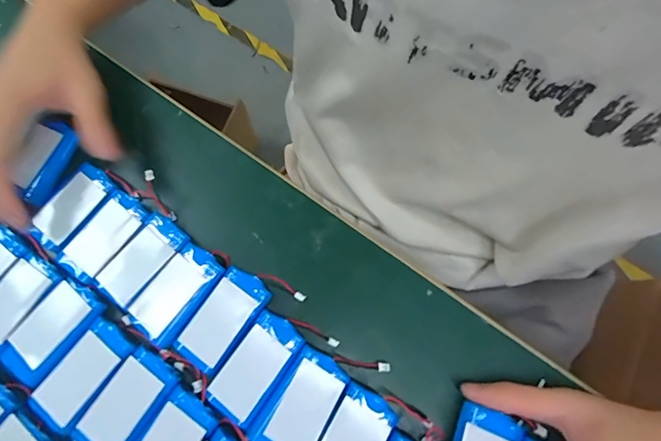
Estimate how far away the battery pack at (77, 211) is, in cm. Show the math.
Opposite edges: (104, 171), (39, 240)
Real size ≈ 7.2 cm
Size in pixels = √((104 - 39)² + (240 - 171)²) = 95 px
Focal length ≈ 420 px
Distance from the camera = focal length × real size / size in pixels = 420 × 7.2 / 95 = 31.8 cm
